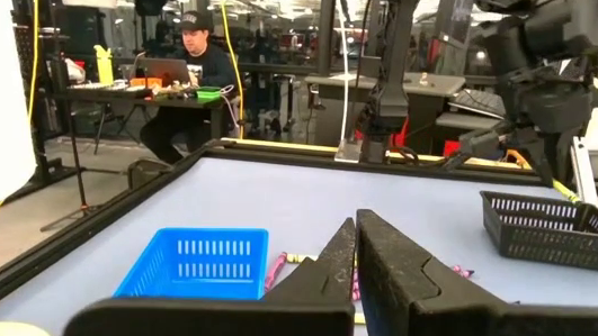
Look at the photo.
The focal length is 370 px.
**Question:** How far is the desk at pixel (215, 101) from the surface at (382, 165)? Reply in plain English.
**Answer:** Measured point to point, the desk at pixel (215, 101) and the surface at (382, 165) are 1410 millimetres apart.

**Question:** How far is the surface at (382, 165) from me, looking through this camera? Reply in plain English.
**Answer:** In this image, the depth of the surface at (382, 165) is roughly 733 millimetres.

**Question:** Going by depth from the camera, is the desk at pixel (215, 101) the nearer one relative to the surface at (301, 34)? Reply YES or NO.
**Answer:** YES

